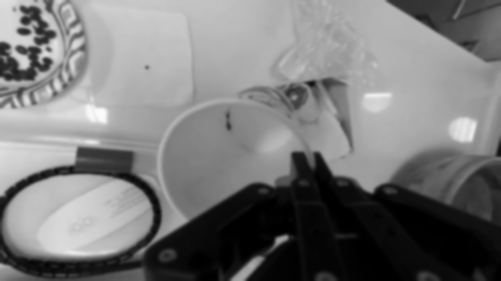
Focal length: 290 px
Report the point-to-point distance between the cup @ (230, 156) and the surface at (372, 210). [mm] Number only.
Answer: 141
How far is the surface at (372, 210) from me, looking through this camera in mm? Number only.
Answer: 100
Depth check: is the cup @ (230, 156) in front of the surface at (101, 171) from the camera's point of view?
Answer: Yes
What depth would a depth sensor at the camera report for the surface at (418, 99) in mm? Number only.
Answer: 589
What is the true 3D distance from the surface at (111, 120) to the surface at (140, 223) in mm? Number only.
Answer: 147
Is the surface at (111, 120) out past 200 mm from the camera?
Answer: Yes
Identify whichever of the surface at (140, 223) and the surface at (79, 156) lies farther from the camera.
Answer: surface at (140, 223)
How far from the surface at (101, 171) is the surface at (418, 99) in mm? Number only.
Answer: 589
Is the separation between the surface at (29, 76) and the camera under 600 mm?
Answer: Yes
